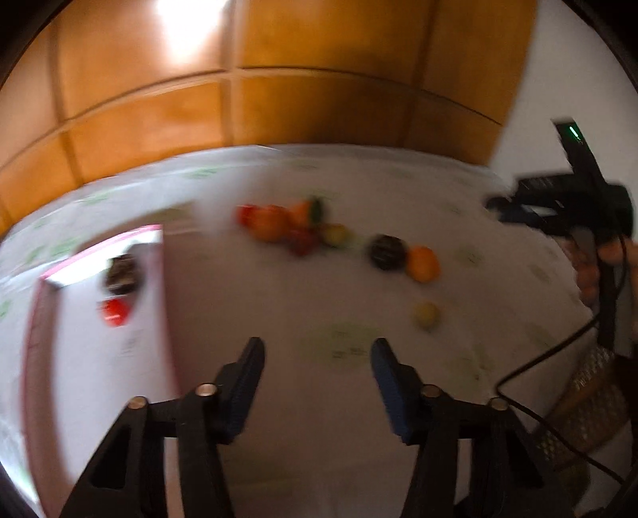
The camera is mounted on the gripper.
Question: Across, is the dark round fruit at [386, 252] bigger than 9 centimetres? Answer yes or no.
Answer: no

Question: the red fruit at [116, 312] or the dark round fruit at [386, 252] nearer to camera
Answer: the red fruit

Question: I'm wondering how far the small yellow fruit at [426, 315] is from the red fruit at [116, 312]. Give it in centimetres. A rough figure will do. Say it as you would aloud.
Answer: twenty-seven centimetres

